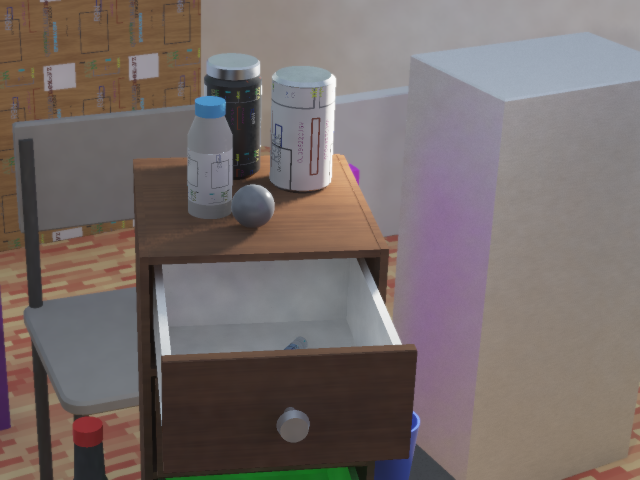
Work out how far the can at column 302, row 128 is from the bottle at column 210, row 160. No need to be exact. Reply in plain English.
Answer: The real-world distance between the can at column 302, row 128 and the bottle at column 210, row 160 is approximately 0.1 metres.
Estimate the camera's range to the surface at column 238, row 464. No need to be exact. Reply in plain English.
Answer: The camera depth at the surface at column 238, row 464 is 1.1 metres.
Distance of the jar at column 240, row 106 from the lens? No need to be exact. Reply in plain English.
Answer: The camera depth at the jar at column 240, row 106 is 1.3 metres.
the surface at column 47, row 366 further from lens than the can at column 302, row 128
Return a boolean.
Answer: True
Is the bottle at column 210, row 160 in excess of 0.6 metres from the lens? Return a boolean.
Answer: True
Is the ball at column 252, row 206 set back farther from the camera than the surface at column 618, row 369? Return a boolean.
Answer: False
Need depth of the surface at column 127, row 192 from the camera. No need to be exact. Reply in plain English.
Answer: In this image, the depth of the surface at column 127, row 192 is roughly 2.6 metres.
